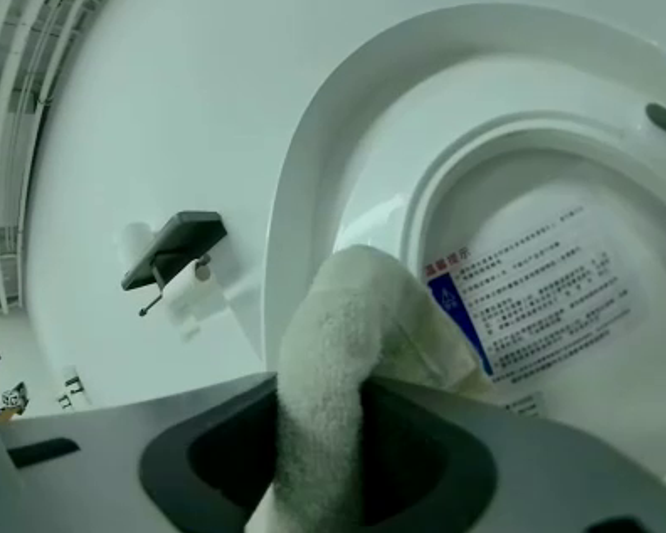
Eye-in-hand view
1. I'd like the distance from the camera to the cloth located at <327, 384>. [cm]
Roughly 8.4 centimeters.
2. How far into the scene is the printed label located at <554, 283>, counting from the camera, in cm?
The camera is 14.1 centimeters from the printed label located at <554, 283>.
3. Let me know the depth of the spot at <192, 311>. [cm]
Somewhere near 43.3 centimeters.
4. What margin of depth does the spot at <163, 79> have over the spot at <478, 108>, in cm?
Just about 31.4 centimeters.
